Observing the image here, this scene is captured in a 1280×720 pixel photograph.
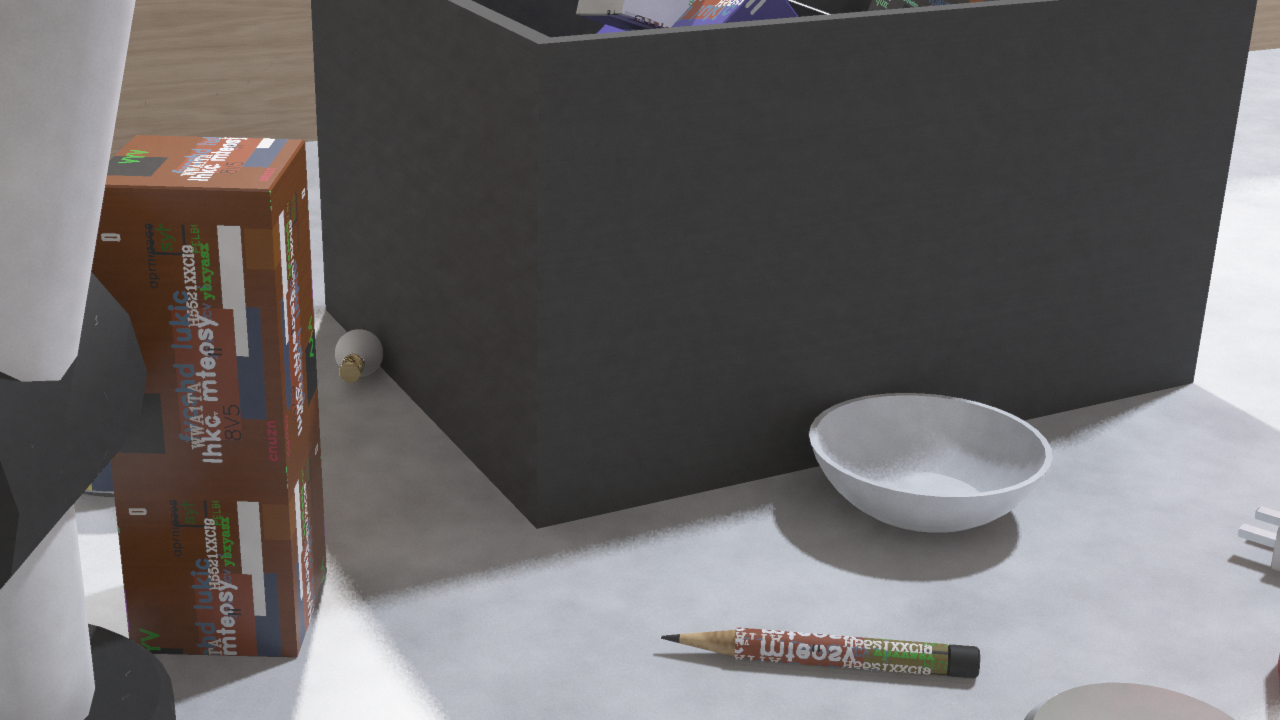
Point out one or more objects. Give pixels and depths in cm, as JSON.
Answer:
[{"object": "box", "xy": [217, 394], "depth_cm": 62.0}, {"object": "bulb", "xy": [358, 355], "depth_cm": 90.0}]

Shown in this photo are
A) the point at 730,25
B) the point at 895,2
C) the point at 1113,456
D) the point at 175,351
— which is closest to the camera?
the point at 175,351

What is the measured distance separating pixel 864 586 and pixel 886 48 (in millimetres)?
240

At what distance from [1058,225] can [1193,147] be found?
90 millimetres

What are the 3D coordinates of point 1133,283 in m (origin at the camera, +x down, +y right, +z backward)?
(-0.040, 0.259, -0.892)

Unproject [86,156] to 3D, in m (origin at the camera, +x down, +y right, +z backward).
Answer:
(-0.057, -0.156, -0.480)

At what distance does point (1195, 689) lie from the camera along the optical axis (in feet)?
2.168

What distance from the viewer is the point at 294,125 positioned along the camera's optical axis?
4.380ft

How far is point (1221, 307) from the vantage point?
1054 millimetres

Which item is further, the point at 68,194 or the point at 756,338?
the point at 756,338

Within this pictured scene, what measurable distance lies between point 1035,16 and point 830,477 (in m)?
0.238

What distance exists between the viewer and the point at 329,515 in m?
0.773

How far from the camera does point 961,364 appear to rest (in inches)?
33.62

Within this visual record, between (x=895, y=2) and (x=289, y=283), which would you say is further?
(x=895, y=2)

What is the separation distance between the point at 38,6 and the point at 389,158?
42.0 centimetres

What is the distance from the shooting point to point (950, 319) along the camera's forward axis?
2.755 ft

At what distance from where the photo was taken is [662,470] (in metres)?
0.788

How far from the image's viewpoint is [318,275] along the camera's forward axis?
41.86 inches
